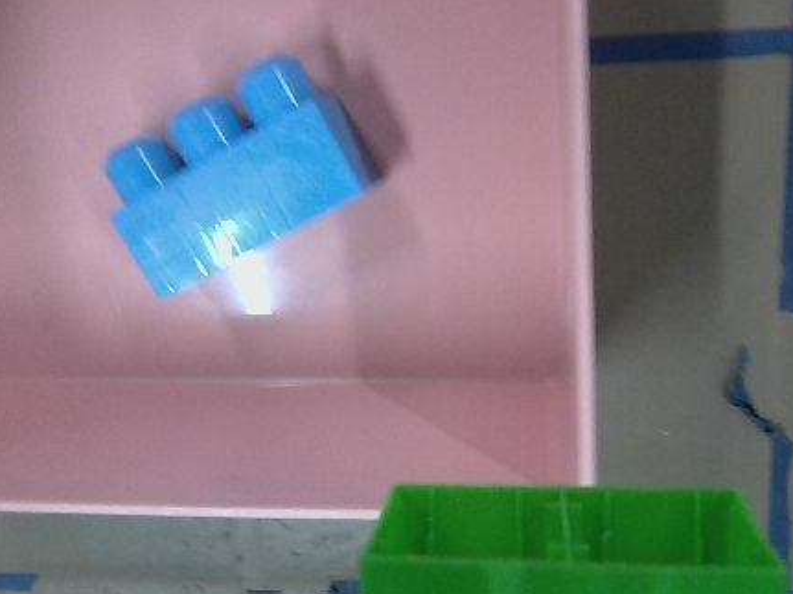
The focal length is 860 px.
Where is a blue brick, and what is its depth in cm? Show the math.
Pixel: (247, 184)
Endpoints: (119, 234), (343, 110)
Span in pixels = sqrt((343 - 119)^2 + (234 - 110)^2) = 256 px
Physical span ≈ 9.7 cm
Depth = focal length * physical span / span in pixels = 860 * 9.7 / 256 = 32.6 cm
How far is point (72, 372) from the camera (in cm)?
38.5
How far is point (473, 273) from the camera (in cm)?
35.3
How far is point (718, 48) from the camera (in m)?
0.319
